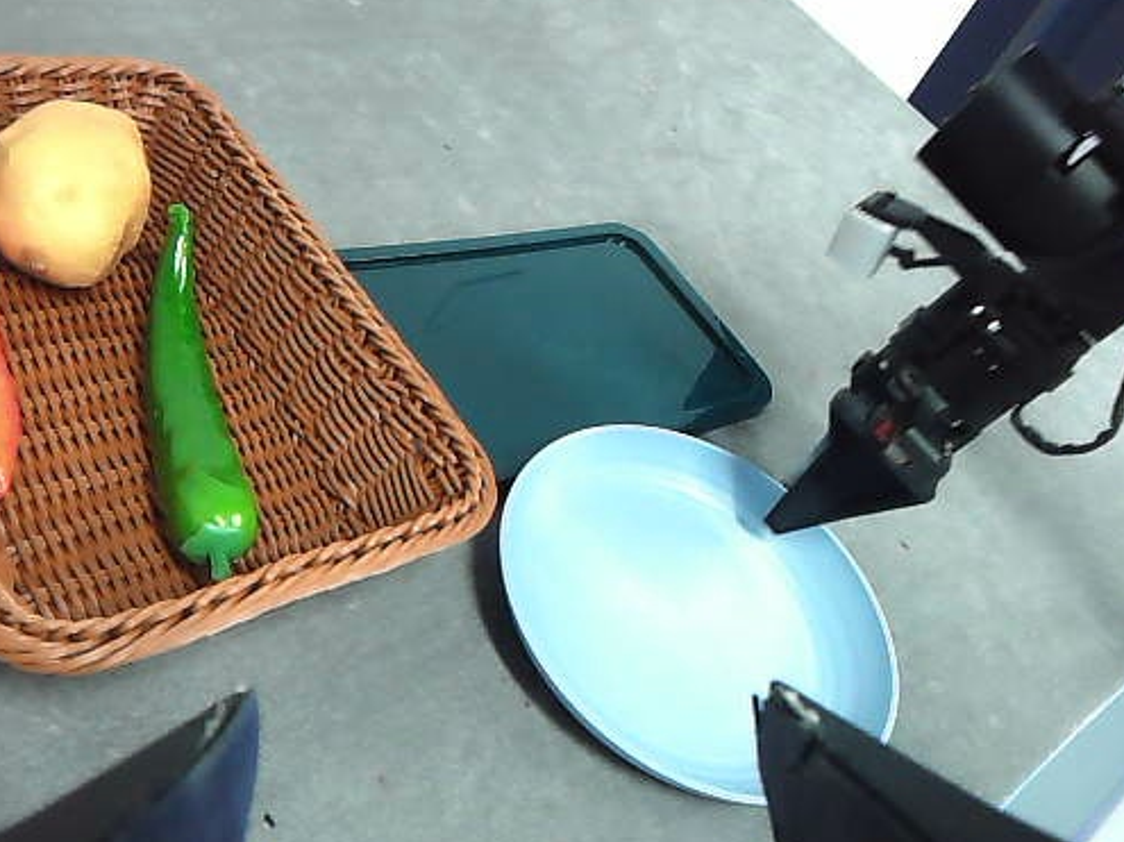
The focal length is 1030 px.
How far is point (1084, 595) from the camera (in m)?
0.62
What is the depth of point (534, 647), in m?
0.42
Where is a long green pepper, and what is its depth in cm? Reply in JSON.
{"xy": [194, 400], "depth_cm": 39.7}
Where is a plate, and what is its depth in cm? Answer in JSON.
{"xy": [700, 613], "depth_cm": 48.7}
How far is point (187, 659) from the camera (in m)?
0.37
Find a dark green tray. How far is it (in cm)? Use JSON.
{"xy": [552, 332], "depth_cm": 57.8}
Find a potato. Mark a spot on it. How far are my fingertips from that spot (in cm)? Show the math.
Where the fingertips would meet: pixel (511, 720), depth: about 13.3 cm
Potato: pixel (66, 187), depth: about 41.0 cm
Forward = object depth - fingertip depth = 41.0 - 13.3 = 27.7 cm
Right of the fingertips: about -17.6 cm
Down from the fingertips: about -15.5 cm
Distance = sqrt(forward^2 + right^2 + down^2) = sqrt(27.7^2 + (-17.6)^2 + (-15.5)^2) = 36.3 cm
